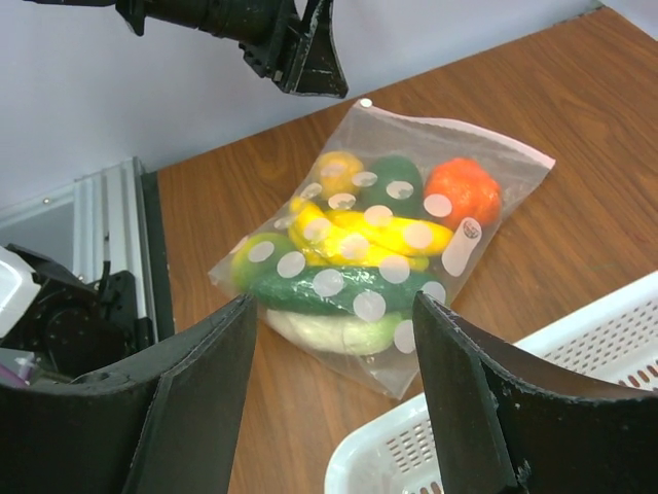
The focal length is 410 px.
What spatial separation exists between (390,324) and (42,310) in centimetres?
27.7

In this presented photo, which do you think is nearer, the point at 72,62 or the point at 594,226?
the point at 594,226

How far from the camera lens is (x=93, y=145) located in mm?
554

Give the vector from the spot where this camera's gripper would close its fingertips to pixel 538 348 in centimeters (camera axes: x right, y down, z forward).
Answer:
(13.6, 4.6, 12.0)

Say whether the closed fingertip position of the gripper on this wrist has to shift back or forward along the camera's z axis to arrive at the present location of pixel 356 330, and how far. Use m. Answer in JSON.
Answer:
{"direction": "forward", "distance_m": 0.172}

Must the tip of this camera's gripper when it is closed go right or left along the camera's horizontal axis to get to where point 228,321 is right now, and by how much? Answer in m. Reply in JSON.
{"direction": "left", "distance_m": 0.029}

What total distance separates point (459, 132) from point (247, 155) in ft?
0.92

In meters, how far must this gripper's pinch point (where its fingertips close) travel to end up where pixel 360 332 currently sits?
0.18

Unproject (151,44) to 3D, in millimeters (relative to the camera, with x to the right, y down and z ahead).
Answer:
(-220, -247, 475)

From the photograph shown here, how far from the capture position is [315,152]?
0.54m

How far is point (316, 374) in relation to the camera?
1.289 ft

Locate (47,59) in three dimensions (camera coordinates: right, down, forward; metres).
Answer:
(-0.327, -0.219, 0.452)

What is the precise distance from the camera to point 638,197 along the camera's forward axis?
42.6 centimetres

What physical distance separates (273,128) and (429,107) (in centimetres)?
21.8

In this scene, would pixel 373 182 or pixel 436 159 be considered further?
pixel 436 159

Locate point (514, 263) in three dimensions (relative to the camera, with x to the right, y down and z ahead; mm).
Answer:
(182, 11, 414)

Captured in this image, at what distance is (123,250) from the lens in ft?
1.67

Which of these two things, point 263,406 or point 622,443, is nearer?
point 622,443

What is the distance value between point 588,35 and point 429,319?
2.091 ft

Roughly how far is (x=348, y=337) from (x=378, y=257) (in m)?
0.07

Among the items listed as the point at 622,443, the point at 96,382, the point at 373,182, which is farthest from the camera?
the point at 373,182

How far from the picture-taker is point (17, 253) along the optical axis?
0.33m

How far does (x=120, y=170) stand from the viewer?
1.911 feet

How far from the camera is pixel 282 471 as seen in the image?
1.164 feet

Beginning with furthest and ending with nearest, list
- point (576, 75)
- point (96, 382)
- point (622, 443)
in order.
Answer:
1. point (576, 75)
2. point (96, 382)
3. point (622, 443)

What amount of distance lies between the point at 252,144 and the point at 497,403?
549 mm

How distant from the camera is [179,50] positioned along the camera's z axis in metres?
0.49
